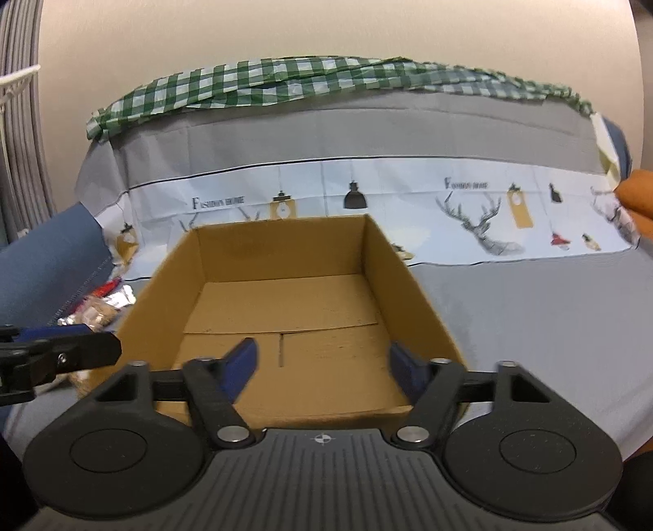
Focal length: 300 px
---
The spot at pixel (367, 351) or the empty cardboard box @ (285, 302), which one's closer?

The spot at pixel (367, 351).

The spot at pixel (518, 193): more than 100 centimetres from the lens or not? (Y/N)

N.

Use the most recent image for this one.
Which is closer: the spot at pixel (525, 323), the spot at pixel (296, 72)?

The spot at pixel (525, 323).

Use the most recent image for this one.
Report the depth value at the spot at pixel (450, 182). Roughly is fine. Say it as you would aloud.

Sixty-eight centimetres.

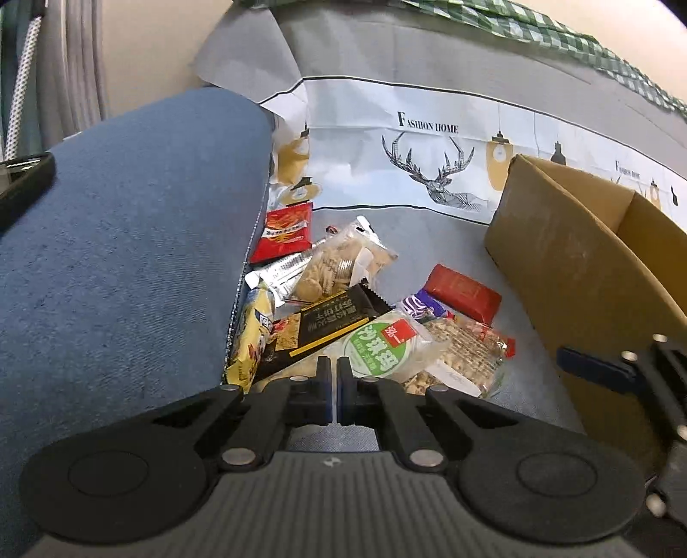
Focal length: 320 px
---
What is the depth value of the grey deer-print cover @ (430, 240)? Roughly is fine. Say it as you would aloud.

Thirty-six centimetres.

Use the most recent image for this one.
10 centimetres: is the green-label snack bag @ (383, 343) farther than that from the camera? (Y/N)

Y.

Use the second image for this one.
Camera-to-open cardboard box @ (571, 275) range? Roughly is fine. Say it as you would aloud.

Twenty-two centimetres.

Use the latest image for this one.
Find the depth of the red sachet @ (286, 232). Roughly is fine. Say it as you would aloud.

Thirty-five centimetres.

